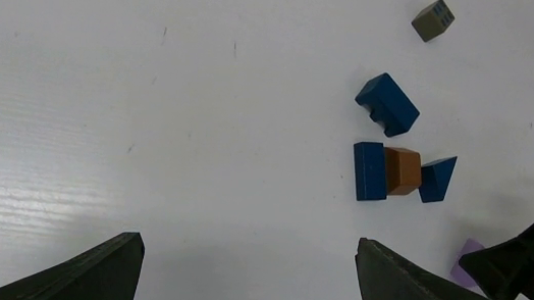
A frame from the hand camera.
Operator: Suppose a check flags an error unless the lone blue block at 387,104 sits left of the gripper from the camera's view. Would the check pass?
A. yes
B. no
Robot: B
Operator: Would pushing the grey block at 433,19 toward the gripper mean moving it rightward in the camera's view?
A. yes
B. no
Robot: B
Operator: For the quickest grab of the grey block at 433,19, should the gripper parked at the left or right edge of the picture be used?
A. right
B. left
Robot: A
